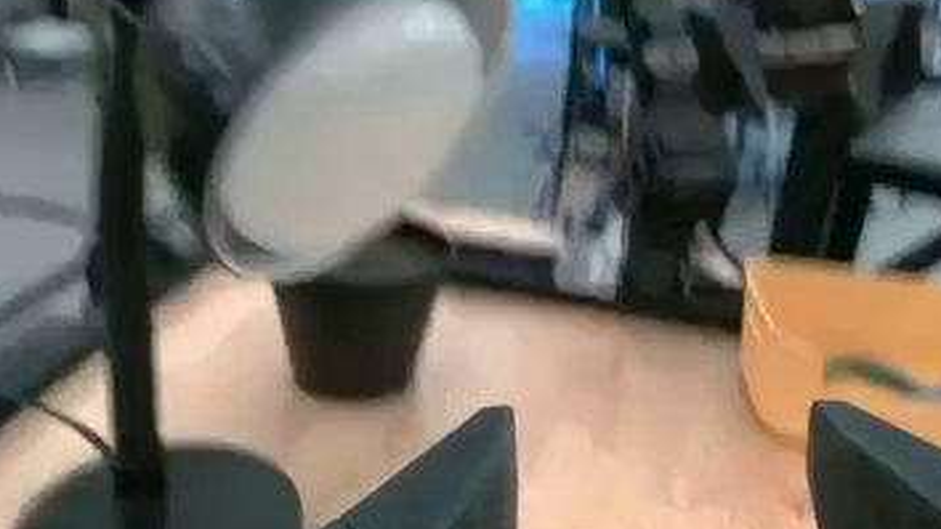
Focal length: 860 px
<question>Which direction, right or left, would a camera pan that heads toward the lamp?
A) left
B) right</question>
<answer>A) left</answer>
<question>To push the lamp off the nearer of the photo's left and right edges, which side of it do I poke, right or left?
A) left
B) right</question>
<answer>B) right</answer>
